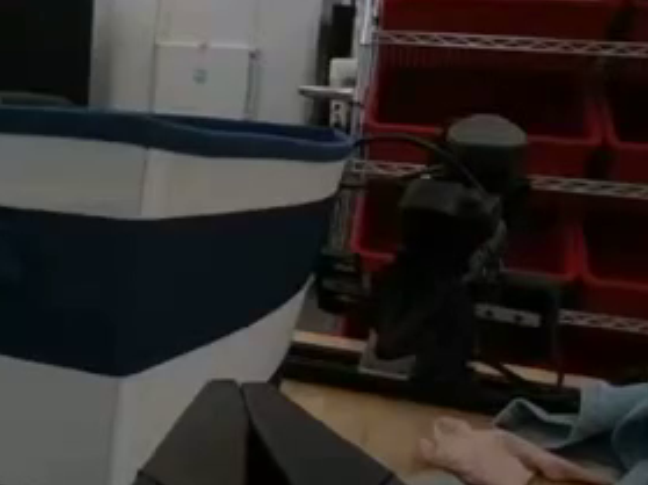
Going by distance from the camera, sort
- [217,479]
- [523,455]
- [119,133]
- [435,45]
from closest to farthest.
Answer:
[217,479] → [119,133] → [523,455] → [435,45]

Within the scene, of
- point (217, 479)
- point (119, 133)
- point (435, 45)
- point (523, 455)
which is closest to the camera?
point (217, 479)

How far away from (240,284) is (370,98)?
5.657 feet

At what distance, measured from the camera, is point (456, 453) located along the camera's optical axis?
2.040ft

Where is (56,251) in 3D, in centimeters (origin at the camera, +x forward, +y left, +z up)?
(25.8, 9.6, -0.3)

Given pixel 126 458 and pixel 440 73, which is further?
pixel 440 73

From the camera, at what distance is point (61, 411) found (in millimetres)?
277

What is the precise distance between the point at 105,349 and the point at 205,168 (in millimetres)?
76

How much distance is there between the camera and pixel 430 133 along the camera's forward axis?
1.913 meters

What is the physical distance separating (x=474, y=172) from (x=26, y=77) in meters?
3.206

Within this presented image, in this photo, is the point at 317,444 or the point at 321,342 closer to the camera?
the point at 317,444

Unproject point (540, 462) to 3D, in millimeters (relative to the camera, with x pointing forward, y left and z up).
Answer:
(635, -169, -178)

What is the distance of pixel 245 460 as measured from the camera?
79mm

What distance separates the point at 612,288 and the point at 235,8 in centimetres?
252.7

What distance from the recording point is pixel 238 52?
3811 millimetres

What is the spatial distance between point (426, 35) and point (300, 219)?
159.6cm

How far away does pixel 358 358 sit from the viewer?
0.813 metres

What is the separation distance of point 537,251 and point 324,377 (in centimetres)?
139.3

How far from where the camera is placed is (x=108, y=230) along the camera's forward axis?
0.252 m

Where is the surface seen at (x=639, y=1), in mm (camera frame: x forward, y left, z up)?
(1822, -669, 521)

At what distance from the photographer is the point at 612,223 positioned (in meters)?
2.088

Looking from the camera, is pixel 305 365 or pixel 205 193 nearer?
pixel 205 193

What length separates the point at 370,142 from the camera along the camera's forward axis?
190.2cm
